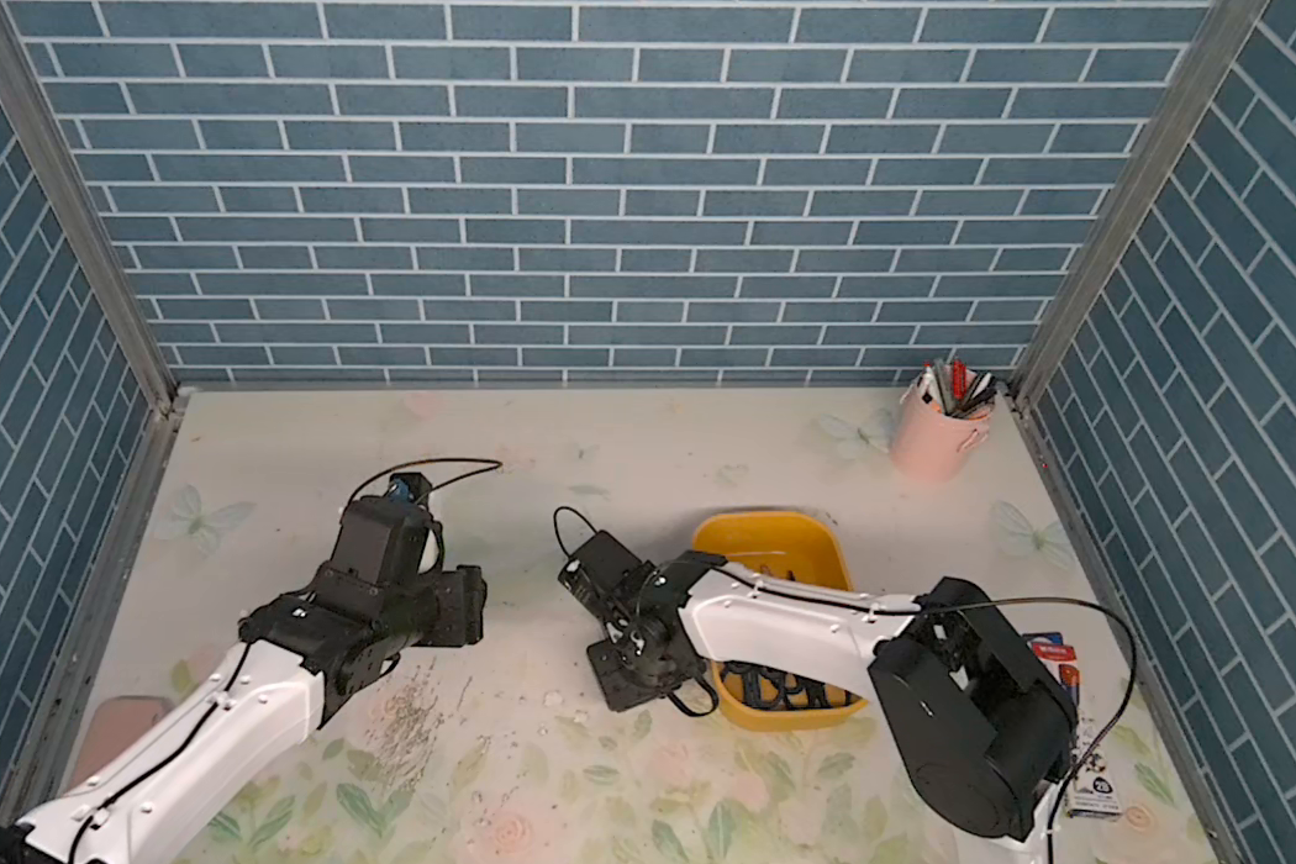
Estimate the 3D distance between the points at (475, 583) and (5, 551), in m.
0.505
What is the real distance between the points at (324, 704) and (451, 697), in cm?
37.6
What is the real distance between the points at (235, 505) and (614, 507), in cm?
46.2
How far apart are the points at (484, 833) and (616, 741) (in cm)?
15.8
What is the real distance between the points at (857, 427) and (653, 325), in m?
0.300
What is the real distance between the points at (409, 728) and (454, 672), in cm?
7.6
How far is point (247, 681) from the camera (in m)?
0.550
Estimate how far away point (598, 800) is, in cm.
88.1
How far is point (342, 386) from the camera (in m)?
1.274
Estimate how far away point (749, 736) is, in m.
0.925
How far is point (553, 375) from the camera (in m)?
1.263
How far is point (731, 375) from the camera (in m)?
1.262
